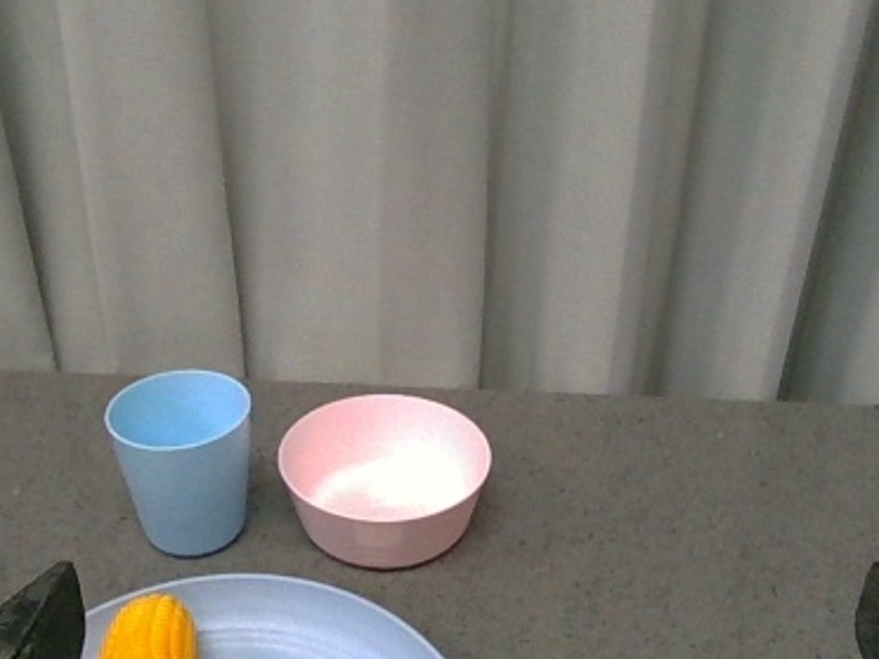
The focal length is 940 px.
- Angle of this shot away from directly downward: 63°
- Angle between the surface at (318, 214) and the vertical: 2°
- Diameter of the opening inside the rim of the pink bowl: 112 millimeters
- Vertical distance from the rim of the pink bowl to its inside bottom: 44 millimeters
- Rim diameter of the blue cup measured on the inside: 72 millimeters
